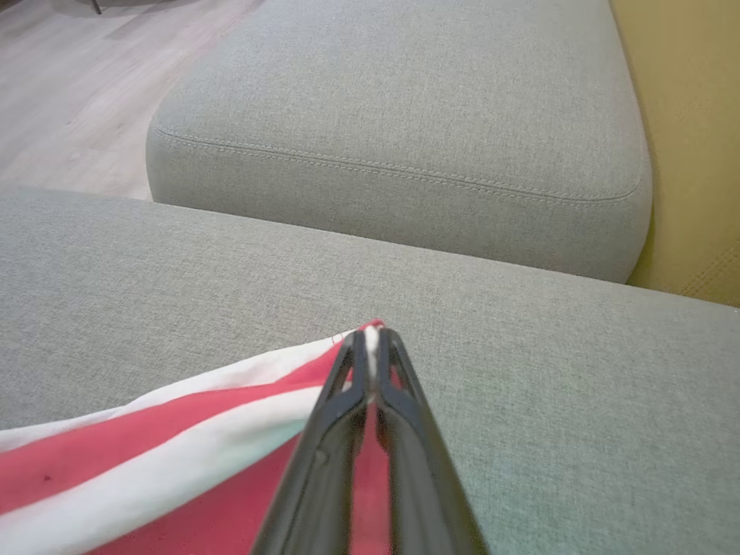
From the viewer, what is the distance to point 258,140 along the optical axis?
38.3cm

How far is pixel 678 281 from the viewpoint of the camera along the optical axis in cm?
31.3

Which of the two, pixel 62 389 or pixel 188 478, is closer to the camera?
pixel 188 478

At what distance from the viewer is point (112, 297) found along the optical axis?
0.771 ft

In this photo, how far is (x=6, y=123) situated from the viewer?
104.8 cm

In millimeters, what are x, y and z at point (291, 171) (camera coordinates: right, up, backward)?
(-76, 104, -375)

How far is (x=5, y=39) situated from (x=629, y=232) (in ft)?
7.243

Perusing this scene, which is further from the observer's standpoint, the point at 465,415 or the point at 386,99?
the point at 386,99

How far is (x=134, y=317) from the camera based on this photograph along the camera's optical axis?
0.741ft

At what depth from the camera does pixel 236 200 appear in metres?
0.396

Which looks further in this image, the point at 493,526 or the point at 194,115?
the point at 194,115

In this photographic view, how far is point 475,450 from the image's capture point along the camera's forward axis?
17.5 centimetres

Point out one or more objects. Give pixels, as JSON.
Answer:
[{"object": "striped hem", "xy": [195, 448]}]

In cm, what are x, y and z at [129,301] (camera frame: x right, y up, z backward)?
(-14.8, -1.4, -23.3)

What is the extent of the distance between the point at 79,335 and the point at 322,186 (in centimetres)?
23.4

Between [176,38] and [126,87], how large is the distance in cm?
34.0

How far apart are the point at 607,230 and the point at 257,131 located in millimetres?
350

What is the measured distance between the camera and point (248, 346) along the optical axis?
8.22 inches
